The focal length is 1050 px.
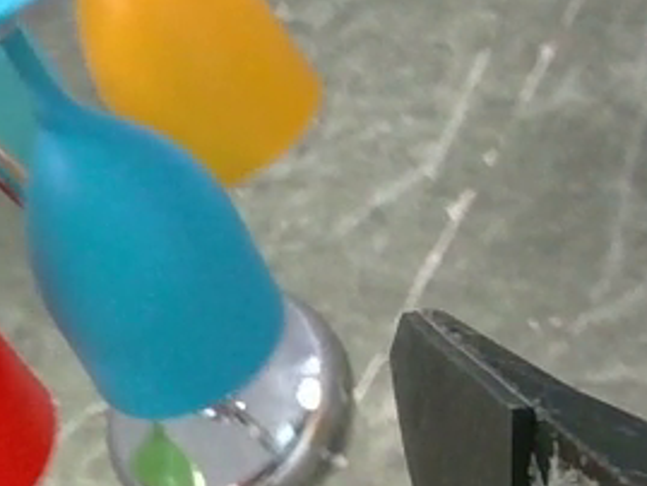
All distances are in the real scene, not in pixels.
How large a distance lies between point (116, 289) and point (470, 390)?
9.30 inches

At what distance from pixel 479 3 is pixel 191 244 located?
42.4cm

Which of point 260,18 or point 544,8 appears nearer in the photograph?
point 260,18

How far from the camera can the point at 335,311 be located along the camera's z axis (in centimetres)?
60.9

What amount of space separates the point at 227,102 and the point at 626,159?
0.28m

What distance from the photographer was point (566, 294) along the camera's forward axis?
56.0cm

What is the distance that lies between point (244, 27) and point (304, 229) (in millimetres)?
265

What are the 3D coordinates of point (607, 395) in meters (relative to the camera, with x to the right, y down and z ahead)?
(0.130, 0.071, 0.521)

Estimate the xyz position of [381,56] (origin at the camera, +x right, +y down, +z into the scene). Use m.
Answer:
(0.036, -0.127, 0.718)

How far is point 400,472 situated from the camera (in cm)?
53.6

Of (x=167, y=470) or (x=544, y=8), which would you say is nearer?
(x=167, y=470)

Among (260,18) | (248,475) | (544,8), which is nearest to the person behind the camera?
(260,18)

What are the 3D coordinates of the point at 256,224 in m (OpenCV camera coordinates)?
(-0.045, -0.012, 0.673)

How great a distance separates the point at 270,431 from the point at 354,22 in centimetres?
32.5

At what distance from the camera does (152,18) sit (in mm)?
386

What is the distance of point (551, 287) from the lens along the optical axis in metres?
0.57

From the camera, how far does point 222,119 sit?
0.41 meters

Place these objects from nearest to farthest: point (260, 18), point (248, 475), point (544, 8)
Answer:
point (260, 18), point (248, 475), point (544, 8)

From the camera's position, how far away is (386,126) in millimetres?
678

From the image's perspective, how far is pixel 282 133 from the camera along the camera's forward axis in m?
0.42

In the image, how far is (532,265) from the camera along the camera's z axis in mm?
576

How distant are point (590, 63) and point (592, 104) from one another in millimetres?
32
